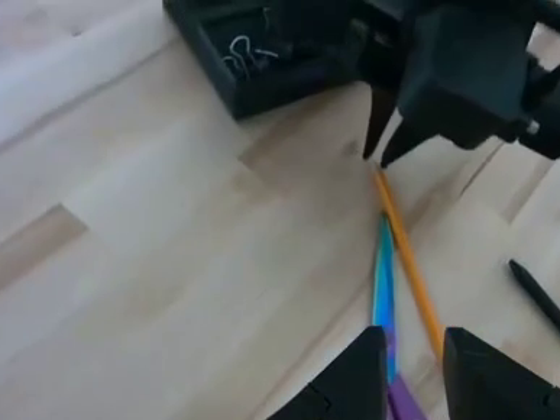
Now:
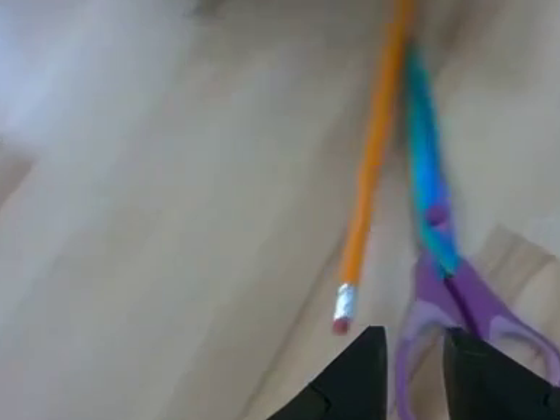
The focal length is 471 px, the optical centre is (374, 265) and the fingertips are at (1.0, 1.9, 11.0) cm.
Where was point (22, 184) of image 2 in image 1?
[70, 243]
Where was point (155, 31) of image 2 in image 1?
[207, 162]
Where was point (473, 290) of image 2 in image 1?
[403, 400]
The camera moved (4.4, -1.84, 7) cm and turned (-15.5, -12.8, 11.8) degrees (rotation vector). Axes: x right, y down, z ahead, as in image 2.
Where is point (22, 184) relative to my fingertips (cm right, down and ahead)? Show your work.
Same point in image 1: (70, 243)
Lens distortion: small
Corrected for the turn = (70, 243) rotated by (15.5, 12.8, -11.8) degrees = (184, 170)
Parallax in x = 184 - 22 = 162 px
Pixels from centre = 184 - 374 = -190 px
Depth = (focal length * move right - pixels from centre * move ahead) / parallax = (471 * 4.4 - (-190) * 7) / 162 = (2072.4 - (-1330)) / 162 = 3402.4 / 162 = 21.0 cm
Right of the camera: about -15.9 cm
Down from the camera: about -3.7 cm
From the fingertips = (right, down, depth) - fingertips = (-15.9, -3.7, 21.0) - (1.0, 1.9, 11.0) = (-16.9, -5.6, 10.0) cm
Between the fingers? no
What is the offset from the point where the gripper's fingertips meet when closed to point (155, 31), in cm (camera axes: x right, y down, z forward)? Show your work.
Same point in image 1: (207, 162)
Lens distortion: small
Corrected for the turn = (207, 162) rotated by (15.5, 12.8, -11.8) degrees = (278, 56)
Parallax in x = 278 - 155 = 123 px
Pixels from centre = 278 - 374 = -96 px
Depth = (focal length * move right - pixels from centre * move ahead) / parallax = (471 * 4.4 - (-96) * 7) / 123 = (2072.4 - (-672)) / 123 = 2744.4 / 123 = 22.3 cm
Right of the camera: about -10.5 cm
Down from the camera: about -11.3 cm
From the fingertips = (right, down, depth) - fingertips = (-10.5, -11.3, 22.3) - (1.0, 1.9, 11.0) = (-11.5, -13.2, 11.3) cm
Between the fingers? no
